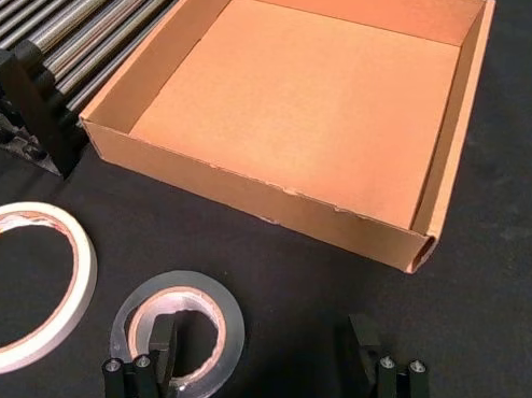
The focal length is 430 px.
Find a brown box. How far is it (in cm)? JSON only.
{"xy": [255, 210], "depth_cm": 23.9}
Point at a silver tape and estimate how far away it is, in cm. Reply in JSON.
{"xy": [214, 308], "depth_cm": 19.8}
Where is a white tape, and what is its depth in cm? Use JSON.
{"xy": [9, 353], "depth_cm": 19.7}
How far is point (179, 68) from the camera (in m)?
0.32
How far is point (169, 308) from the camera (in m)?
0.21
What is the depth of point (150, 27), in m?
0.30
